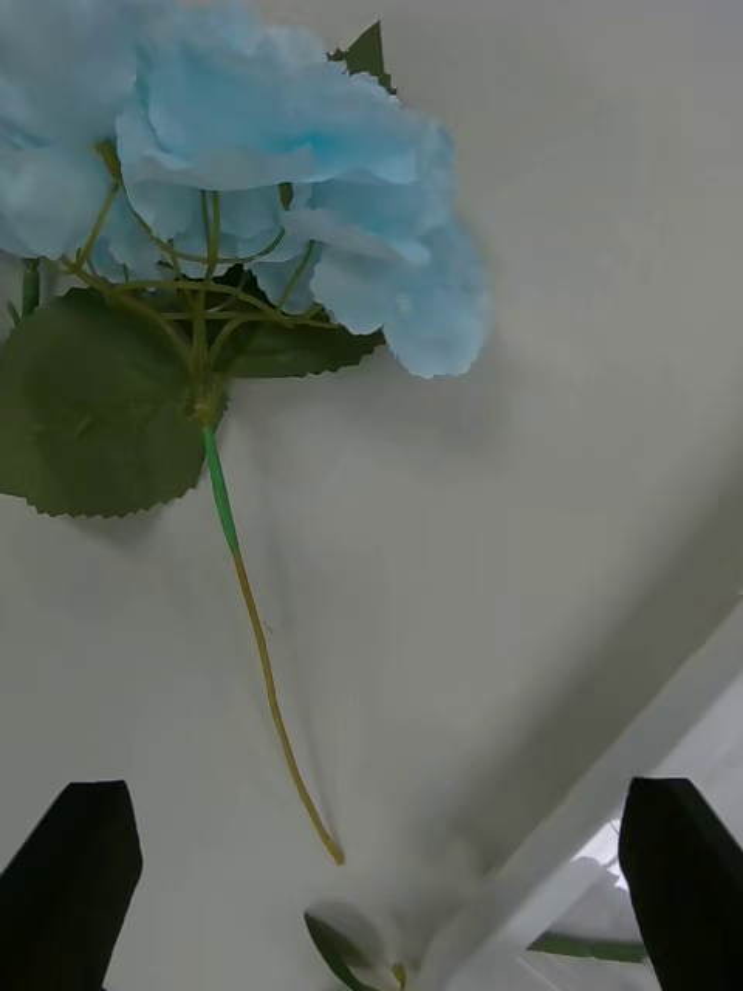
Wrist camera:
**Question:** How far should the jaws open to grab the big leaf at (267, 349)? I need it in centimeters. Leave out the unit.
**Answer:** 1.7

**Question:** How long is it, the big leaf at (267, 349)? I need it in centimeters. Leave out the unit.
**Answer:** 5.2

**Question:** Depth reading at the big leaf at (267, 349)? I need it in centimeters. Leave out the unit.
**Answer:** 21.1

